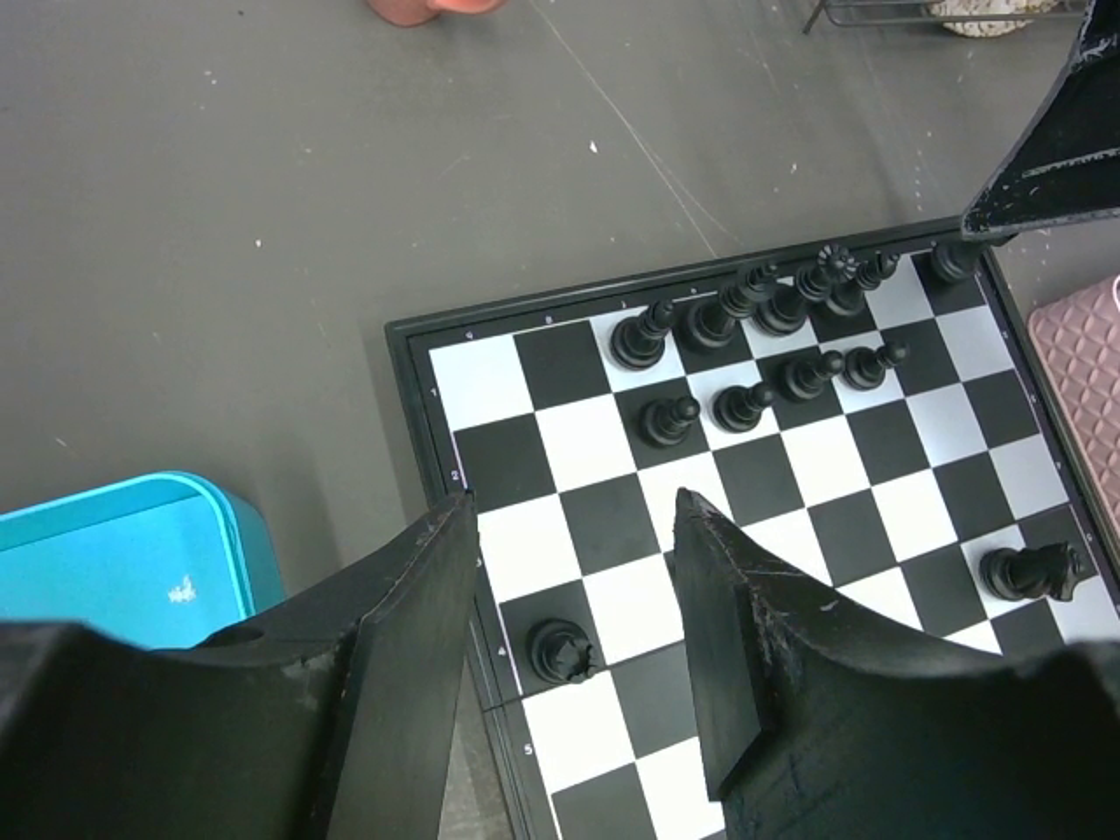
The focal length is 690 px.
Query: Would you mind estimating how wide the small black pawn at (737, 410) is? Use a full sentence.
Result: The small black pawn at (737, 410) has a width of 0.020 m.
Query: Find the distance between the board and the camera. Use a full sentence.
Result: Along the camera's viewing axis, the board is 0.314 m out.
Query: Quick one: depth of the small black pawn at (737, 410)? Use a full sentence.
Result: The scene depth at the small black pawn at (737, 410) is 0.295 m.
